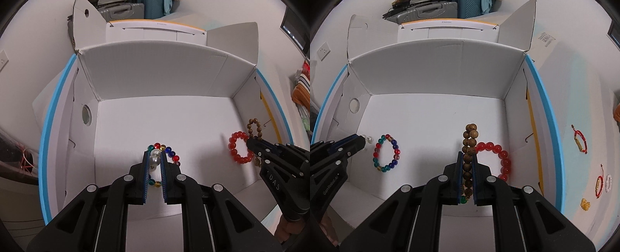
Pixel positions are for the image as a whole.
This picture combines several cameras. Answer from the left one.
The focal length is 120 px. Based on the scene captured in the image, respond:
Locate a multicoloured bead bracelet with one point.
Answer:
[171, 153]

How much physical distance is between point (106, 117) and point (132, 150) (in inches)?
3.10

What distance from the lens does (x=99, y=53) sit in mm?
129

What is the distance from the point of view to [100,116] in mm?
208

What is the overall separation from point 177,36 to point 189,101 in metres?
0.251

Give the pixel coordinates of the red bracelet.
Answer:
[239,147]

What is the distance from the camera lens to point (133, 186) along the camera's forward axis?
0.235 ft

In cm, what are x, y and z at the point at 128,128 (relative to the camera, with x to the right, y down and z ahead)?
(-4.3, 0.2, 20.3)

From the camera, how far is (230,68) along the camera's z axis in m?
0.172

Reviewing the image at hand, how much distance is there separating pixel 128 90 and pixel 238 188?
0.288 m

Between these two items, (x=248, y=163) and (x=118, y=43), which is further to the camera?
(x=248, y=163)

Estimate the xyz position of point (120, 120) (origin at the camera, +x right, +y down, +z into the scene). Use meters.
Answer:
(-0.059, -0.011, 0.207)

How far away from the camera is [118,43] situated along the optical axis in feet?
0.404

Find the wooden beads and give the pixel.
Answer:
(254, 127)

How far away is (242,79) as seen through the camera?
19.5 centimetres

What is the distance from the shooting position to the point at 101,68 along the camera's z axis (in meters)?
0.153

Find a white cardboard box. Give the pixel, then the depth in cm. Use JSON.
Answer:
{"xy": [155, 81], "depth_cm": 19.8}

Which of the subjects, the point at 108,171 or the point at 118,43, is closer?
the point at 118,43

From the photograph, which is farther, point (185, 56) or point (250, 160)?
point (250, 160)

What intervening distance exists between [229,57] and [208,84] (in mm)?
76

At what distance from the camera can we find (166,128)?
0.685 feet
